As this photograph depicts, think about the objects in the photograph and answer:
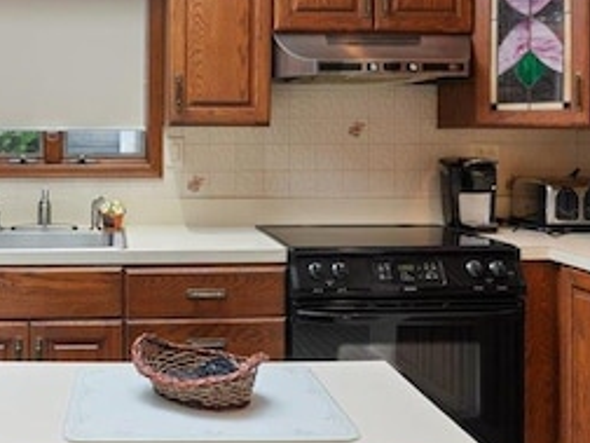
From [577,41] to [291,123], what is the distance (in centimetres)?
106

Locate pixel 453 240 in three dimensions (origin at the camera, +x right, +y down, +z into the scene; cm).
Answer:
(53, 6, 297)

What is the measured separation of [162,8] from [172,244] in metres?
1.05

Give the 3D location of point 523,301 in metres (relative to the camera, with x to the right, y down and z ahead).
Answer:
(0.72, 0.25, 2.86)

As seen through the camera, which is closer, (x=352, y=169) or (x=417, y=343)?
(x=417, y=343)

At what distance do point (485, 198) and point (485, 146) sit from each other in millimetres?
310

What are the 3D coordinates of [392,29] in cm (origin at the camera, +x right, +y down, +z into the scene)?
(34, -71, 301)

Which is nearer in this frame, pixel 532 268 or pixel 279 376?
pixel 279 376

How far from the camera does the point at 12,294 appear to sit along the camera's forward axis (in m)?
2.50

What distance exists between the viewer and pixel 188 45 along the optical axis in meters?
2.85

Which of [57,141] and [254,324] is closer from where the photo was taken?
[254,324]

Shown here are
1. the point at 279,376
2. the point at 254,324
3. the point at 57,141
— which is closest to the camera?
the point at 279,376

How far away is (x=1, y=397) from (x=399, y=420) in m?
0.62

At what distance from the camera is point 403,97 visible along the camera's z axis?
11.1 ft

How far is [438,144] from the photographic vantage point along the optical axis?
3447mm

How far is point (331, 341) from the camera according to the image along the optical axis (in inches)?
107

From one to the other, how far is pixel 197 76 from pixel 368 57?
611 mm

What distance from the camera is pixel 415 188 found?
3.44 metres

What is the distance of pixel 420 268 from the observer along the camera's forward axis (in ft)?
9.22

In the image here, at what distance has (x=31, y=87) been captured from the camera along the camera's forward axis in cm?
310

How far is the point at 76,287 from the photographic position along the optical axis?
2.55 metres

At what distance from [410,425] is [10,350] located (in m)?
1.64

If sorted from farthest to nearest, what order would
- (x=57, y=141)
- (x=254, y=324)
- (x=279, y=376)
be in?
(x=57, y=141) > (x=254, y=324) > (x=279, y=376)
